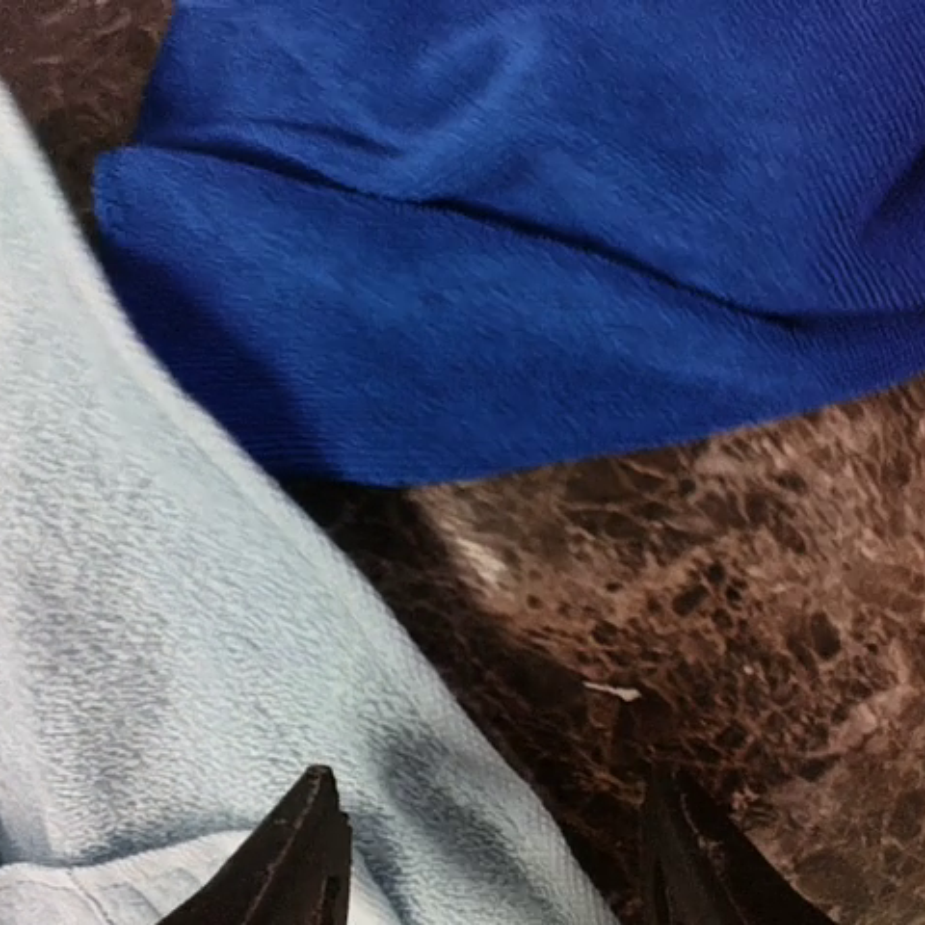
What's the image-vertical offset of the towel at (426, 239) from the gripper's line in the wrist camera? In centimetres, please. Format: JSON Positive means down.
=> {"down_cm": -7.7}
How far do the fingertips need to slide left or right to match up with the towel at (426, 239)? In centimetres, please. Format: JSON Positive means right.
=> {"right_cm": -1.0}
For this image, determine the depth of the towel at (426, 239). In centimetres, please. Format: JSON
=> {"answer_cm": 9.0}
